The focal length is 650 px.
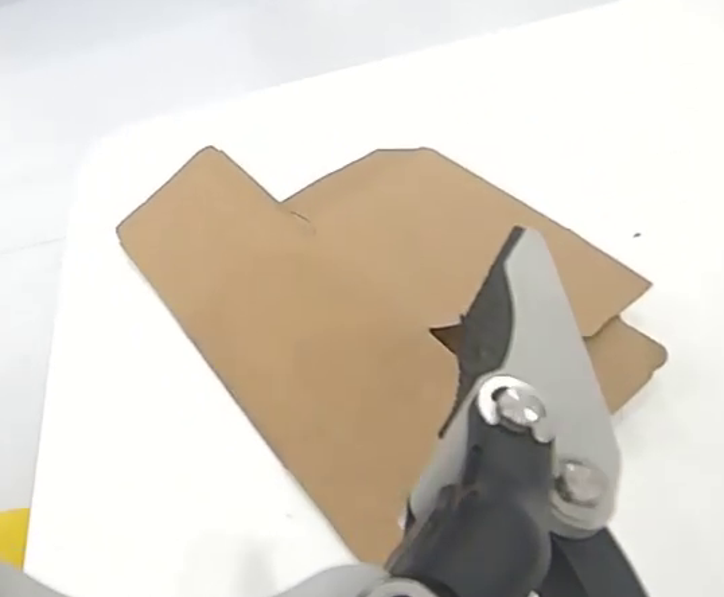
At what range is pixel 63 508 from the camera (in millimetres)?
262

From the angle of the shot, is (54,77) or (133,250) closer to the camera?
(133,250)

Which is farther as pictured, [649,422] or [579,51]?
[579,51]

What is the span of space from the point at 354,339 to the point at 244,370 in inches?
2.02

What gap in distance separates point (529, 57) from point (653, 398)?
0.226m

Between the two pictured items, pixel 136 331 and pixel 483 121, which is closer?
pixel 136 331

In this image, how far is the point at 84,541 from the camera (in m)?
0.255

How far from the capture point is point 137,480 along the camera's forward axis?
0.270 meters

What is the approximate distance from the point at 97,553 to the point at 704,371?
0.246 meters

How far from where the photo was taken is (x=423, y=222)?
0.345 meters

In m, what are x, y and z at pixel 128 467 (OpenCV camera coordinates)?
(-0.098, 0.074, 0.273)

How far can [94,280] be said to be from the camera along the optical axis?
0.334 metres

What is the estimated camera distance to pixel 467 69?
41.7cm

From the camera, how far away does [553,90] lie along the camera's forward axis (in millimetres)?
399

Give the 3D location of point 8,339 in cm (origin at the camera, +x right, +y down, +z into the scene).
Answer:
(-65.2, 9.2, 112.0)

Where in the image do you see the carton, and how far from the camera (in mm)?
(345,297), 321 mm

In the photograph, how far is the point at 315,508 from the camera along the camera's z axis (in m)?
0.264

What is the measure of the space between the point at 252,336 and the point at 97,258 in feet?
0.353
